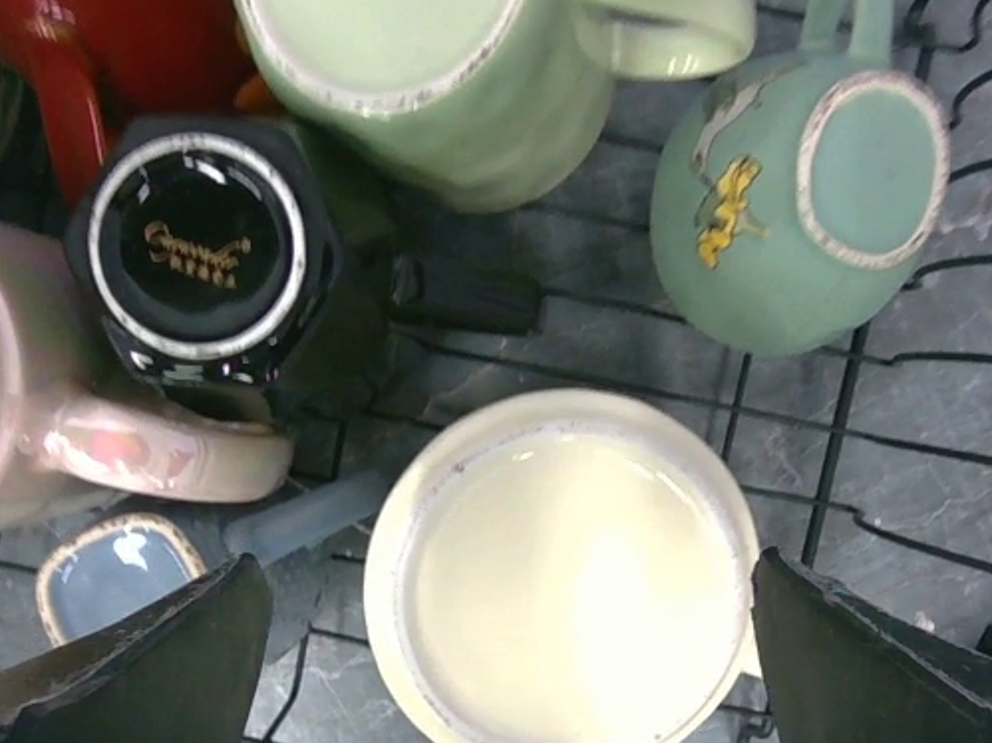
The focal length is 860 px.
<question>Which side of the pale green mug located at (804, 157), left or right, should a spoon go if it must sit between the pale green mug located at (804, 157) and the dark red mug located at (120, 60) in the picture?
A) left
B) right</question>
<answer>A) left</answer>
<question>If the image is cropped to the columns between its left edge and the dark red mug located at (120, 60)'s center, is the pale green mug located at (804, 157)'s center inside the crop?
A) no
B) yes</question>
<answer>A) no</answer>
